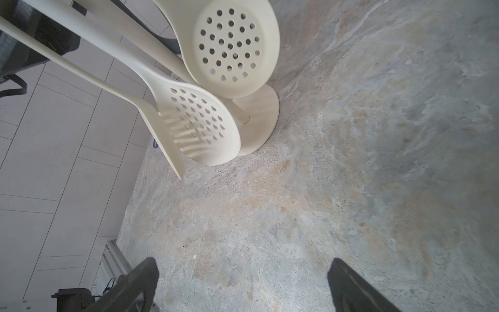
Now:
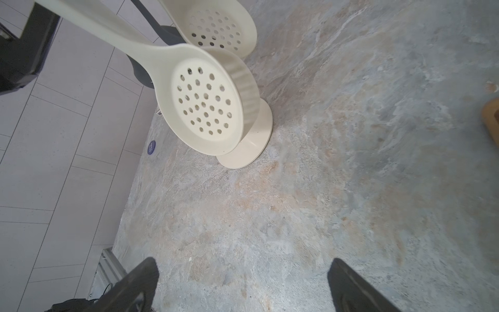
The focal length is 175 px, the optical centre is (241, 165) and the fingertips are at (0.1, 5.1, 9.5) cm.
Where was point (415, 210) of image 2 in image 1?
[445, 220]
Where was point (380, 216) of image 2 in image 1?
[403, 224]
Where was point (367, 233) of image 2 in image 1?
[388, 242]
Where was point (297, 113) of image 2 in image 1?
[312, 109]
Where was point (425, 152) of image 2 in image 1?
[459, 156]
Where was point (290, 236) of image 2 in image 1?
[301, 240]
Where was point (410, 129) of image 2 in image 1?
[442, 129]
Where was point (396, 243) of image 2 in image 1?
[422, 254]
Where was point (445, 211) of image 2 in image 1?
[481, 223]
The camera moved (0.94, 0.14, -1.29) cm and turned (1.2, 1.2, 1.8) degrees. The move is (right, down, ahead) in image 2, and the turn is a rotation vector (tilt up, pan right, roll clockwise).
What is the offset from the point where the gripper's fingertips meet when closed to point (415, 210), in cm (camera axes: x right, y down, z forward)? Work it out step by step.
In image 1: (445, 220)
Lens distortion: small
Corrected for the turn = (445, 220) rotated by (-1.2, -1.2, -1.8) degrees = (439, 216)
Disparity in x = 439 - 415 = 24 px
Pixels from centre = 439 - 241 = 198 px
Depth = (focal length · move right - pixels from centre · move ahead) / disparity = (175 · 0.94 - 198 · (-1.29)) / 24 = (164.5 - (-255.42)) / 24 = 419.92 / 24 = 17.5 cm
Right of the camera ≈ 17.4 cm
Down from the camera ≈ 4.2 cm
From the fingertips = (right, down, depth) - fingertips = (17.4, 4.2, 17.5) - (0.1, 5.1, 9.5) = (17.3, -0.9, 8.0) cm
If I closed now, would that point be between the fingertips? no
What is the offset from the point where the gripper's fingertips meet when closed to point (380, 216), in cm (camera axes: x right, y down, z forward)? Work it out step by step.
In image 1: (403, 224)
Lens distortion: small
Corrected for the turn = (403, 224) rotated by (-1.2, -1.2, -1.8) degrees = (399, 222)
Disparity in x = 399 - 380 = 19 px
Pixels from centre = 399 - 241 = 158 px
Depth = (focal length · move right - pixels from centre · move ahead) / disparity = (175 · 0.94 - 158 · (-1.29)) / 19 = (164.5 - (-203.82)) / 19 = 368.32 / 19 = 19.4 cm
Right of the camera ≈ 15.4 cm
Down from the camera ≈ 5.3 cm
From the fingertips = (right, down, depth) - fingertips = (15.4, 5.3, 19.4) - (0.1, 5.1, 9.5) = (15.3, 0.2, 9.9) cm
If I closed now, would that point be between the fingertips? no
